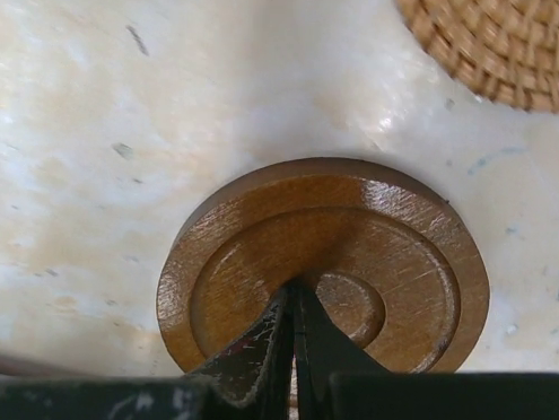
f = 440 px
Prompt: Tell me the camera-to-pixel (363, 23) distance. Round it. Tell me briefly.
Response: That's 11 cm.

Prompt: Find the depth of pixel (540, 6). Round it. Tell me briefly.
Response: That's 10 cm.

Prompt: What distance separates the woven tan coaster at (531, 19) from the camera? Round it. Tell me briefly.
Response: 10 cm or so.

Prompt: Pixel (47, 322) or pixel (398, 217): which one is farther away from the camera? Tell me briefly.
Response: Pixel (47, 322) is the farther one.

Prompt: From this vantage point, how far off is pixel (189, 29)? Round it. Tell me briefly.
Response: It's about 11 cm away.

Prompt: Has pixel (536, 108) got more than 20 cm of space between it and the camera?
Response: No.

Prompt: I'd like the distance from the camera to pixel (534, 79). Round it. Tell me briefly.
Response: That's 11 cm.

